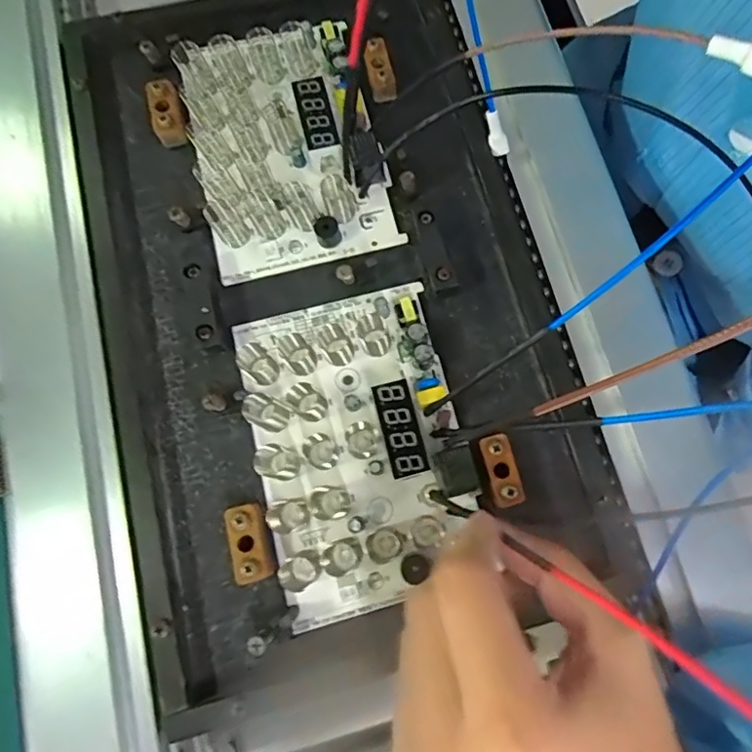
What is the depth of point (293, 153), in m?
0.263
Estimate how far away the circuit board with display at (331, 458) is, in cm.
23.8
